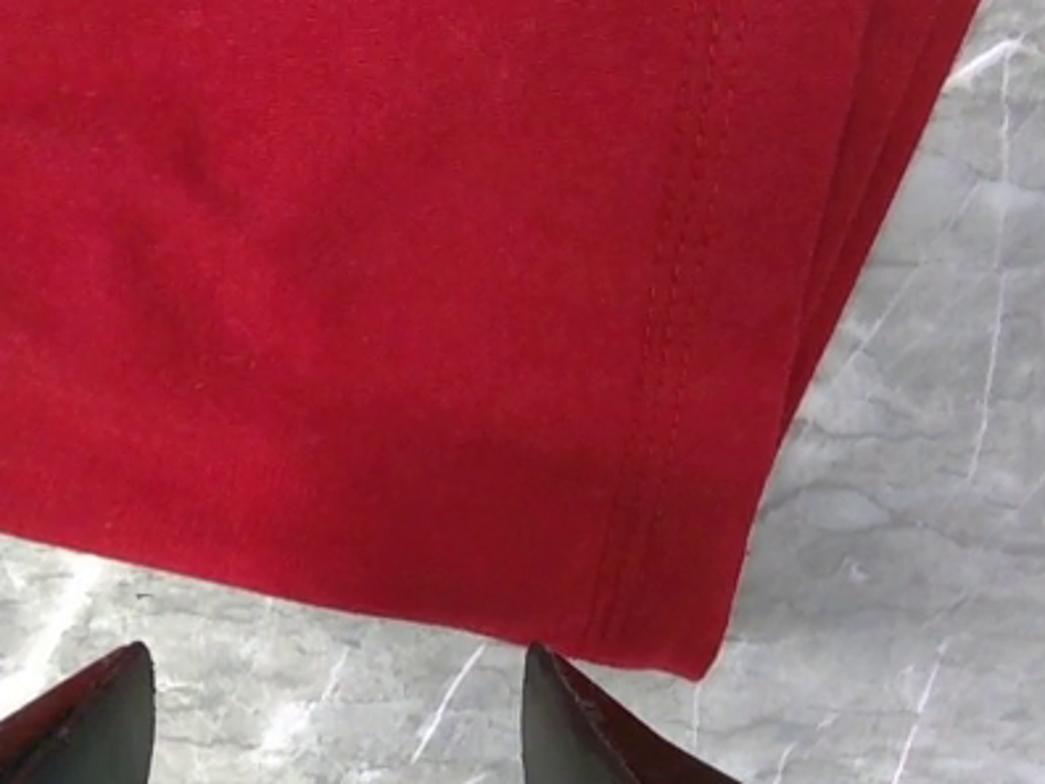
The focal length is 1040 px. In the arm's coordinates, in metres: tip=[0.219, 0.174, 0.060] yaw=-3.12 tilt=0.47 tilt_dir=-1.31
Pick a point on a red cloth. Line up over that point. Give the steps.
Red cloth: at (391, 267)
Going straight down, the gripper lands at: (373, 545)
Error right in the image ~ 0.004 m
Error up in the image ~ 0.050 m
Image right, in the arm's axes = (cos(yaw), sin(yaw)) = (cos(-3.12), sin(-3.12)) = (-1.000, -0.022)
Image up, in the arm's axes = (-sin(yaw), cos(yaw)) = (0.022, -1.000)
Move = error right * image right + error up * image up = 0.004 * (-1.000, -0.022) + 0.050 * (0.022, -1.000) = (-0.003, -0.050) m
Target = tip + move = (0.219, 0.174) + (-0.003, -0.050) = (0.216, 0.124) m
Distance to move = sqrt((-0.003)**2 + (-0.050)**2) = 0.050 m
Lined up already (within 0.02 m)? 0.050 >= 0.02, so no
